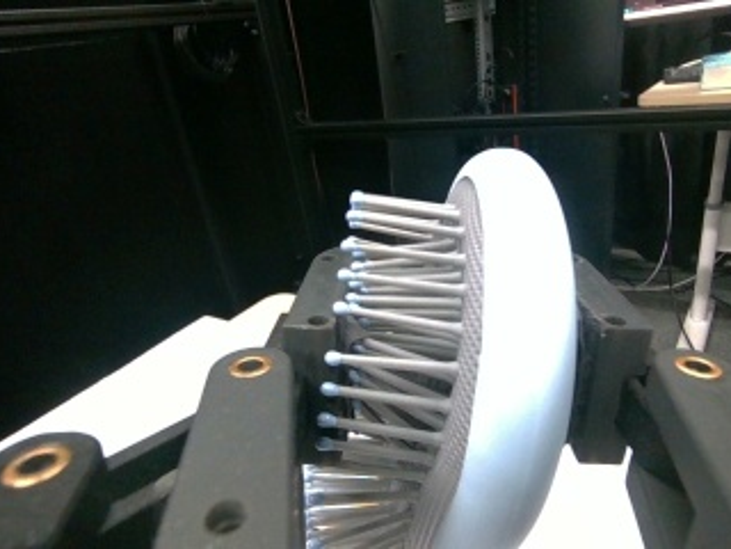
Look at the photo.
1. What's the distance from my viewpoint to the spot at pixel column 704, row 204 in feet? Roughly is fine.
4
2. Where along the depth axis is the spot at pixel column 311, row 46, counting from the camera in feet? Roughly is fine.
4
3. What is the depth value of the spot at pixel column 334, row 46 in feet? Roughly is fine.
4
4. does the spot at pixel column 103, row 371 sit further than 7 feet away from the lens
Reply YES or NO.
NO
